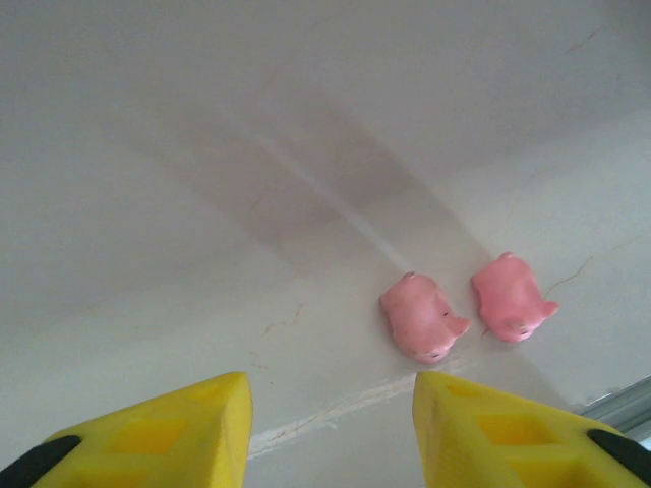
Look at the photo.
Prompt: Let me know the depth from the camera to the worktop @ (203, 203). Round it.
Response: About 0.19 m.

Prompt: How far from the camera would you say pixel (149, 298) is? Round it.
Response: Its depth is about 0.18 m.

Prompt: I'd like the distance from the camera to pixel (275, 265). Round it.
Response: 0.19 m, roughly.

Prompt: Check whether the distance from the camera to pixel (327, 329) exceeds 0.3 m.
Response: Nope.

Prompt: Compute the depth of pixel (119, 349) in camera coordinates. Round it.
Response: About 0.17 m.

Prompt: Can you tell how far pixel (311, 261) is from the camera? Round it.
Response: 0.20 m, roughly.

